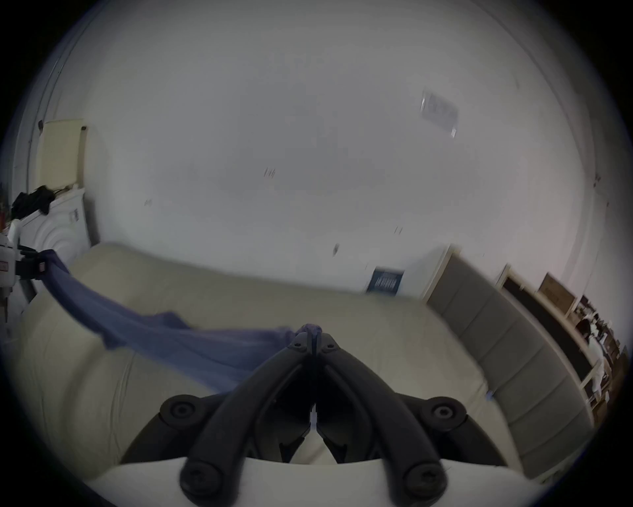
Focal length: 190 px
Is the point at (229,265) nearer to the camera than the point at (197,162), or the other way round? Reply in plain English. Pretty sure it's the point at (197,162).
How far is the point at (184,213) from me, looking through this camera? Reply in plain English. Its depth is about 708 millimetres.
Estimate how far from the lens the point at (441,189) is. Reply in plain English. Looks like 727 millimetres.
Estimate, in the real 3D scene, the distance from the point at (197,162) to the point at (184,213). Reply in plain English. roughly 238 millimetres
